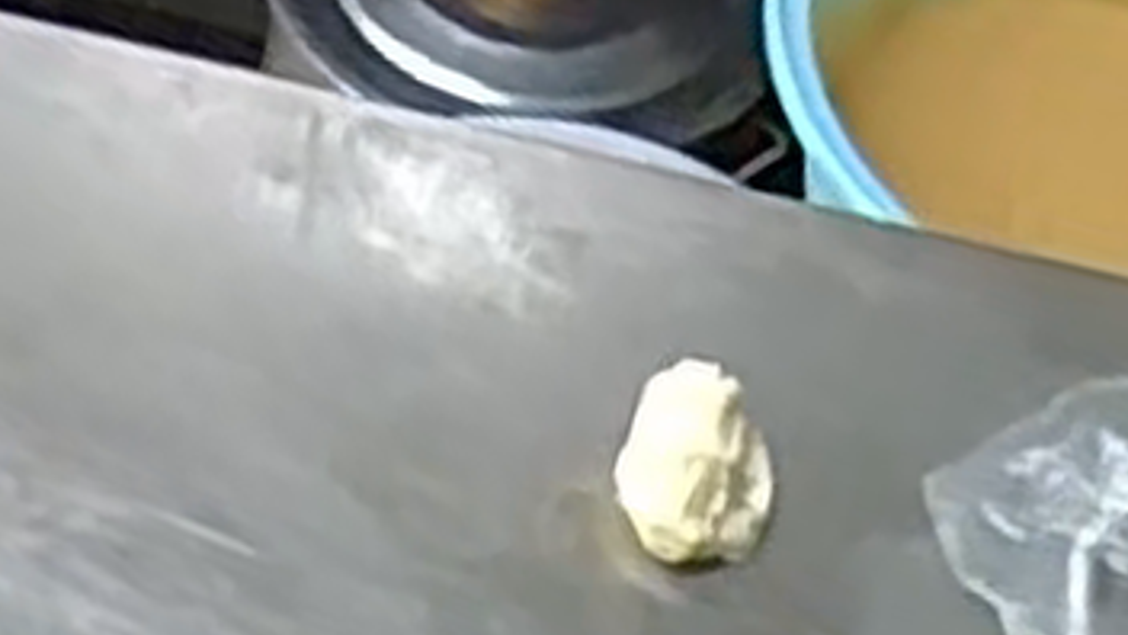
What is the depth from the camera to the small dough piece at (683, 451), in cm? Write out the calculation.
Opposite edges: (693, 357), (693, 569)
Real span across the line of sight ≈ 5.7 cm
Span in the image = 569 - 357 = 212 px
Focal length ≈ 2500 px
Depth = focal length × real span / span in the image = 2500 × 5.7 / 212 = 67.2 cm
